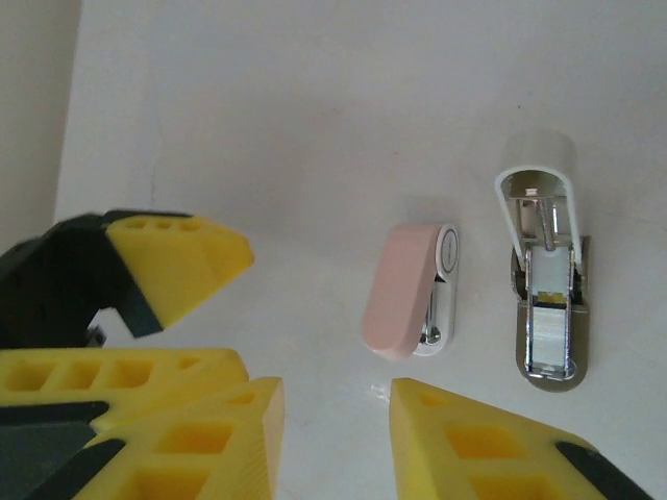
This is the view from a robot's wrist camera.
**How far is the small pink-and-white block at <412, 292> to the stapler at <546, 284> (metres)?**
0.053 m

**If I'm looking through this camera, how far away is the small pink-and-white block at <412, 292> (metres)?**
0.176 m

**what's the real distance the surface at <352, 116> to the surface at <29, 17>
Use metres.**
0.472 m

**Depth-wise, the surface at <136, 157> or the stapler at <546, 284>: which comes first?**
the stapler at <546, 284>

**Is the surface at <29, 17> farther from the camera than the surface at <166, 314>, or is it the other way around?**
the surface at <29, 17>

